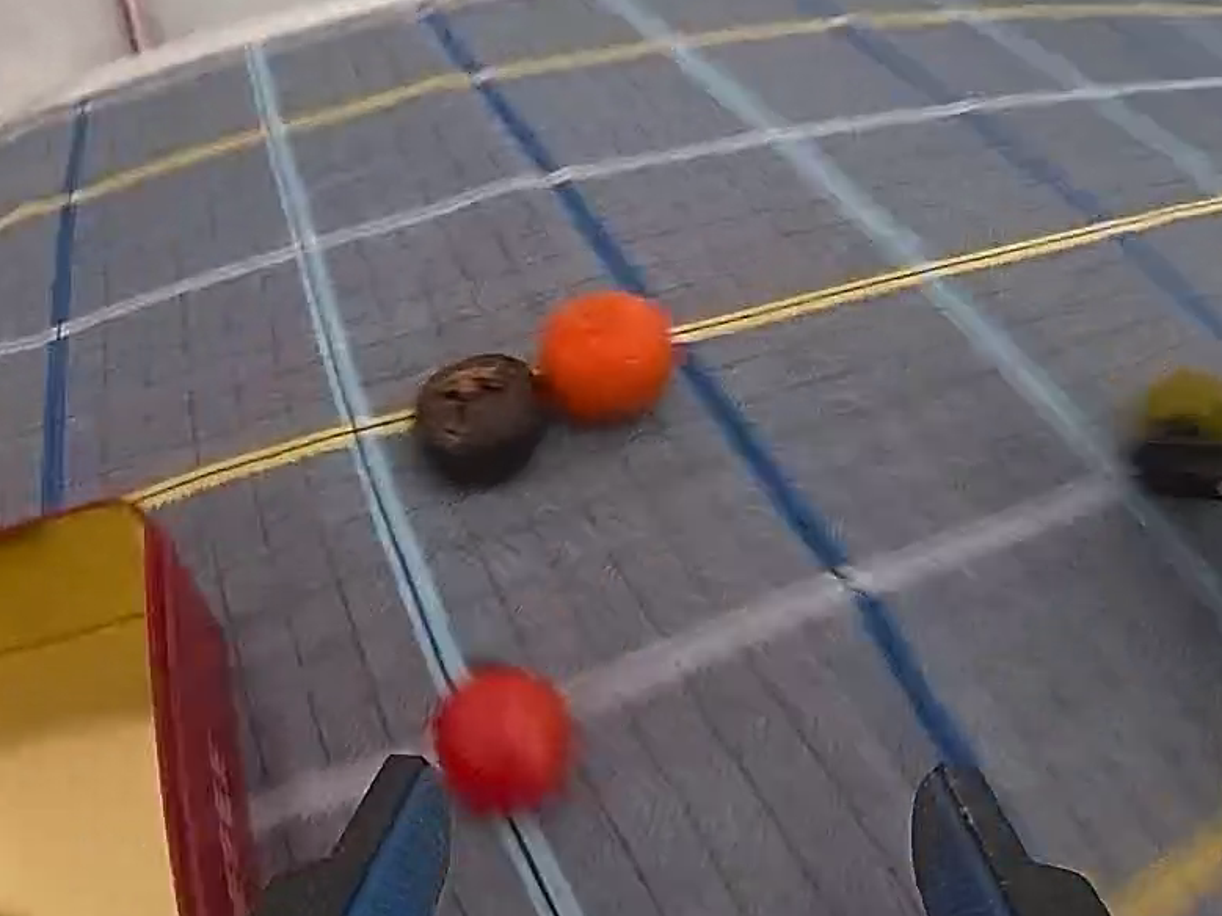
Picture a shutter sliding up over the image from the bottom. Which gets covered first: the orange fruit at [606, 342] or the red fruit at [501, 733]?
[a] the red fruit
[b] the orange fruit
a
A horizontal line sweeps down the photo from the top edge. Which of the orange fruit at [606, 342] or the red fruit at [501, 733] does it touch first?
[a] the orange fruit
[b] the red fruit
a
